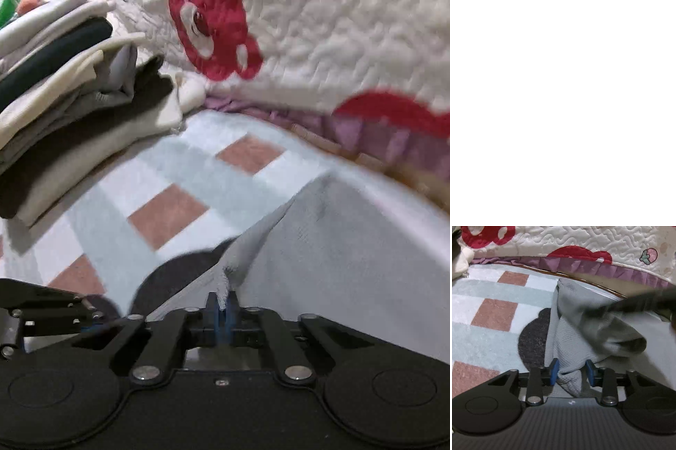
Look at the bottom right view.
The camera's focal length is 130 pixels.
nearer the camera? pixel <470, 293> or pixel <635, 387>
It's pixel <635, 387>.
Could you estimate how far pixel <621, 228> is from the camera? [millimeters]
240 millimetres, roughly.
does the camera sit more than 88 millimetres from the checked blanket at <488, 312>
Yes.
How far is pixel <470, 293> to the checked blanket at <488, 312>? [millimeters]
It comes to 79 millimetres.
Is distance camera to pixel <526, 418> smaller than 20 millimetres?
No.
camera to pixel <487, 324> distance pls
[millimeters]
Somewhere near 177 millimetres.
